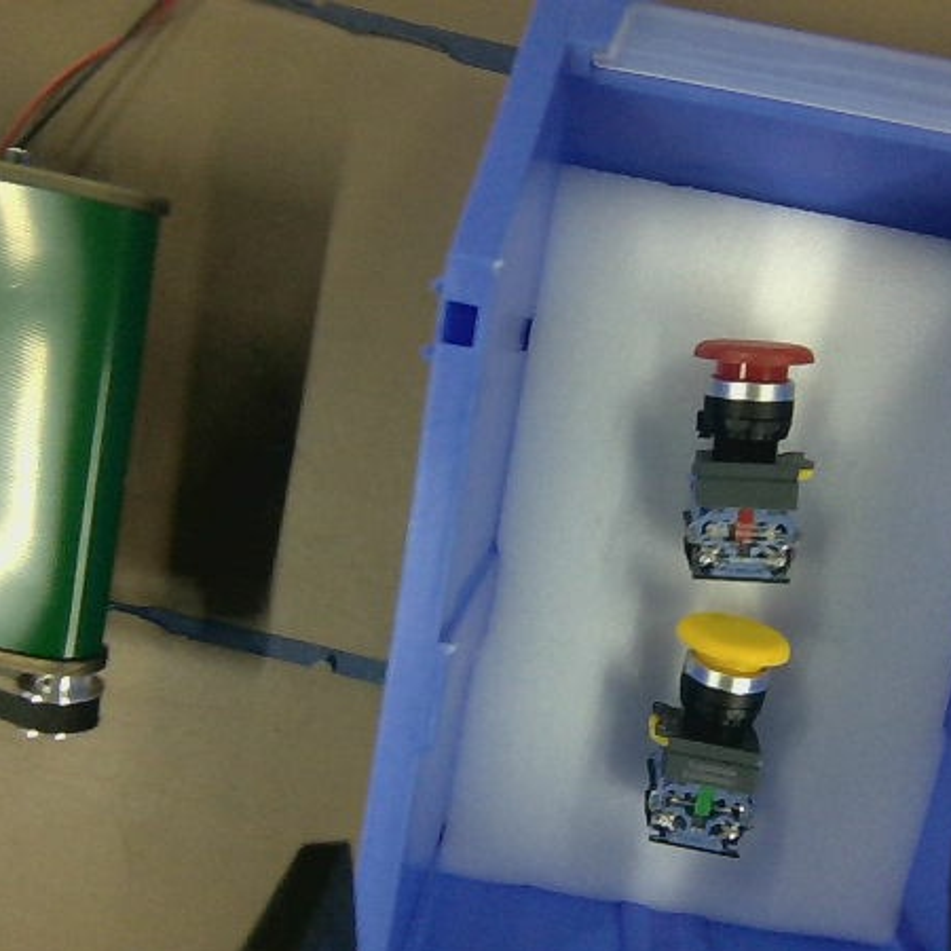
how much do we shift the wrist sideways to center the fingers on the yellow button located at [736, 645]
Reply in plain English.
It's 0.042 m to the right.
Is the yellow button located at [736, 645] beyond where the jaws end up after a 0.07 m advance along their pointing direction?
yes
